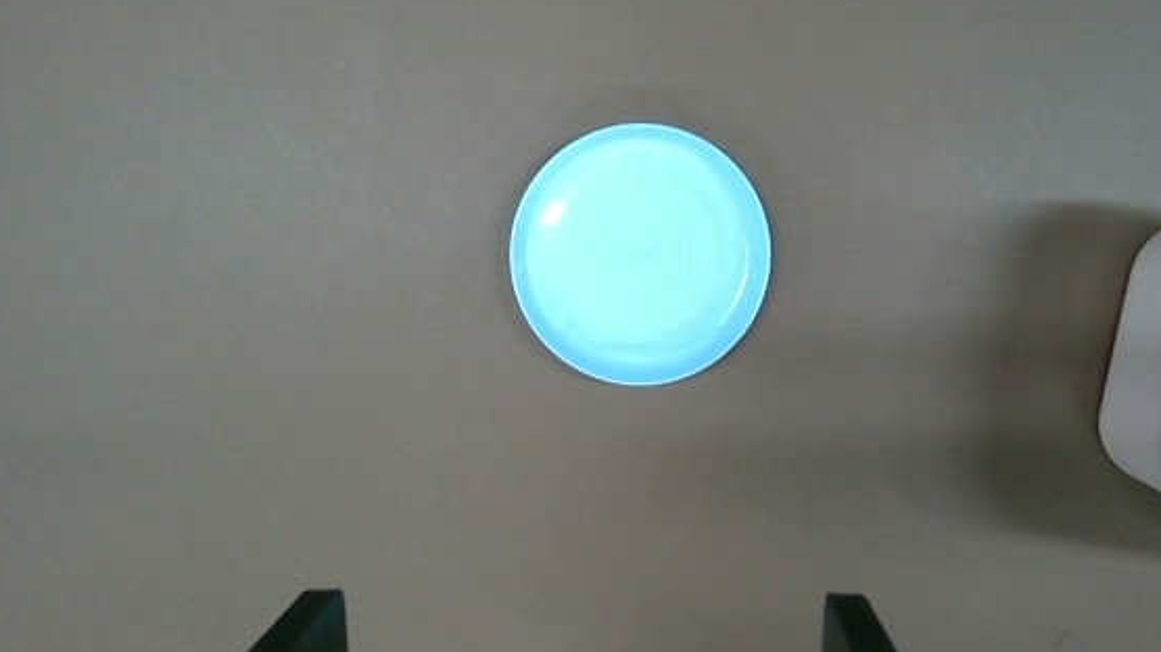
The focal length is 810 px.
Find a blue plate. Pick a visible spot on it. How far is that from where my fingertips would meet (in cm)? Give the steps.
Where the fingertips would meet: pixel (584, 639), depth ≈ 16.4 cm
Blue plate: pixel (640, 251), depth ≈ 59.0 cm
Ahead = object depth − fingertip depth = 59.0 − 16.4 = 42.6 cm
Right of the fingertips ≈ 1.4 cm
Down from the fingertips ≈ -12.1 cm
Total distance = √(ahead² + right² + down²) = √(42.6² + 1.4² + (-12.1)²) = 44.3 cm
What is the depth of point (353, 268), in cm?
59.4
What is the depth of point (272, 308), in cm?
59.5
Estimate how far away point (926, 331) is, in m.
0.609
